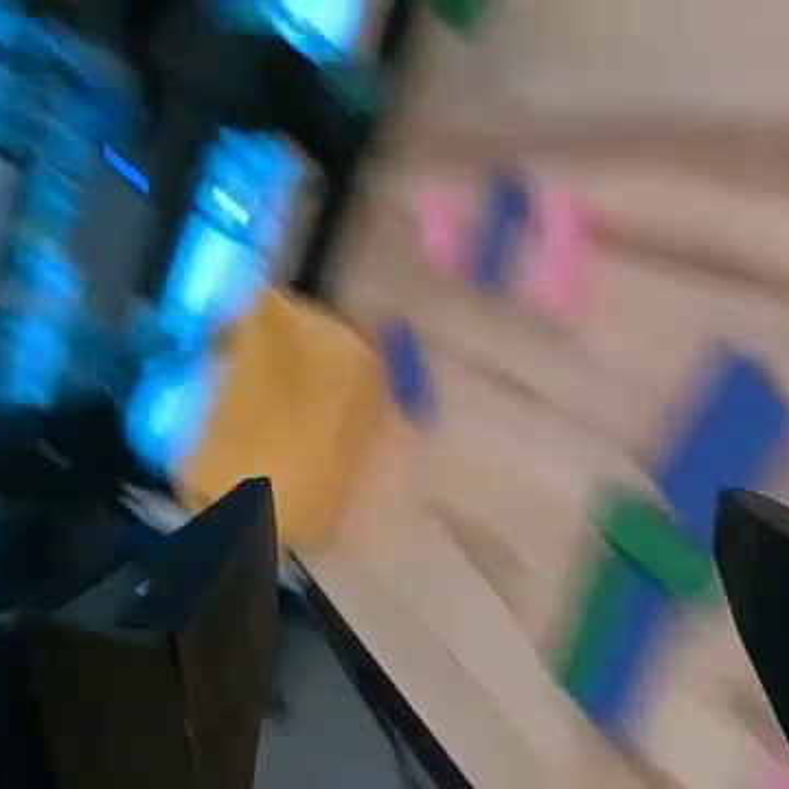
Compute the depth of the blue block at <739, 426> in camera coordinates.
Its depth is about 33.1 cm.

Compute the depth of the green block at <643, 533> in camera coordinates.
Its depth is about 34.5 cm.

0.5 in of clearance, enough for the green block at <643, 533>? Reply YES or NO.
NO

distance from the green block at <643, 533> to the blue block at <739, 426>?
Roughly 6.9 cm.

